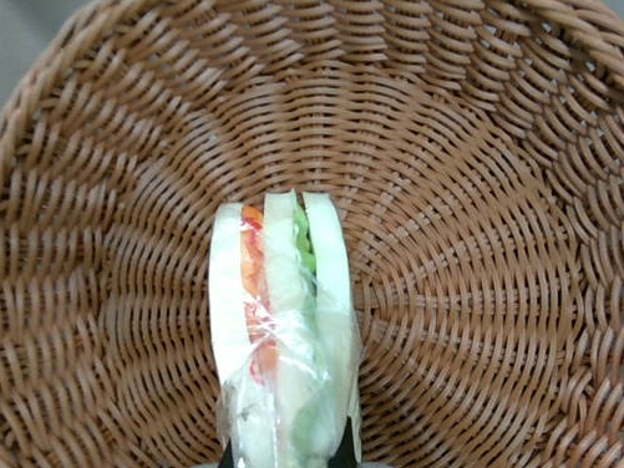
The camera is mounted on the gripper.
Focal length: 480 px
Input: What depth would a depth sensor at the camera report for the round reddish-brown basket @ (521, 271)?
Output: 20.6 centimetres
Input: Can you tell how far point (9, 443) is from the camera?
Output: 19.2 centimetres
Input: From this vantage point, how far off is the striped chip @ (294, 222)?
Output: No striped chip in view, so I can't say.
